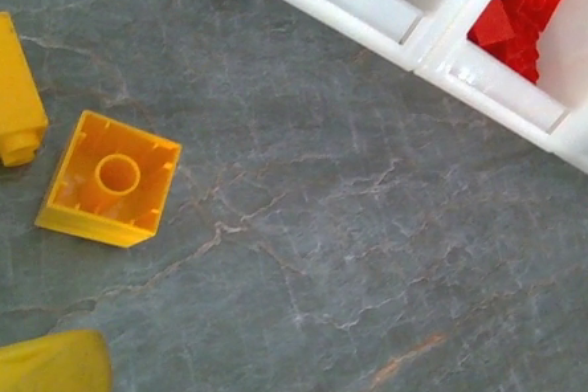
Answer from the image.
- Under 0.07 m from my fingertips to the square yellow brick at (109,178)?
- No.
